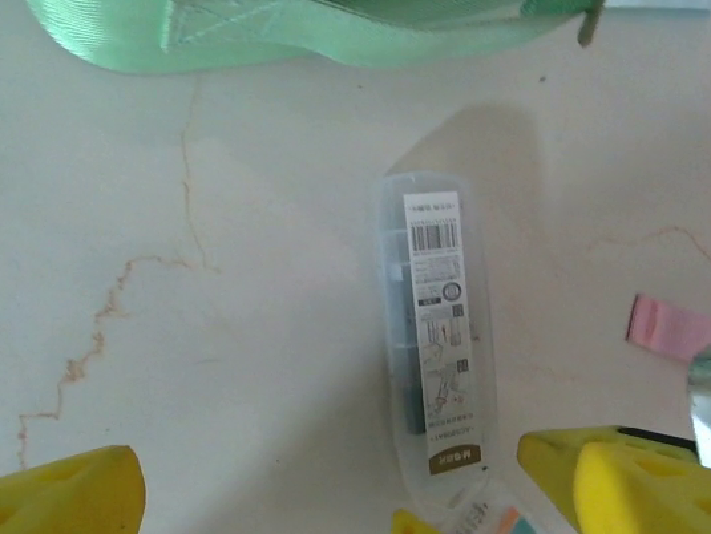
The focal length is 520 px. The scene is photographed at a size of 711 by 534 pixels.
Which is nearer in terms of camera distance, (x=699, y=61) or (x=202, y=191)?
(x=202, y=191)

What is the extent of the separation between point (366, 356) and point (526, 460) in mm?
76

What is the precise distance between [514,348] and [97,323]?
173 mm

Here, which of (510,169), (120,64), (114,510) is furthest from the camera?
(510,169)

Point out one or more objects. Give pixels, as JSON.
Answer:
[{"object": "clear case", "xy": [433, 346]}]

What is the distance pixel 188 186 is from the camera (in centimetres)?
18.5

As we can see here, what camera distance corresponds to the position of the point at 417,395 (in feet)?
0.651

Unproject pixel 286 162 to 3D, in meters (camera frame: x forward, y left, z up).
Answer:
(0.198, 0.026, 0.039)

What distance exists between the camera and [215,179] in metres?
0.188

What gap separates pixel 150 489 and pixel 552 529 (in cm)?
18.5

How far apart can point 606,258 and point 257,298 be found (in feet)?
0.576

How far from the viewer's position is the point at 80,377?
0.171 meters

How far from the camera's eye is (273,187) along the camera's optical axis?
196 millimetres

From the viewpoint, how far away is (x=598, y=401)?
0.847ft

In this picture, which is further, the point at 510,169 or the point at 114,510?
the point at 510,169

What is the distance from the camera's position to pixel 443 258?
0.202m

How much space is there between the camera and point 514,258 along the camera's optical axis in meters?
0.239

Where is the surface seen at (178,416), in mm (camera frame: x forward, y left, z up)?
(182, 62, -53)
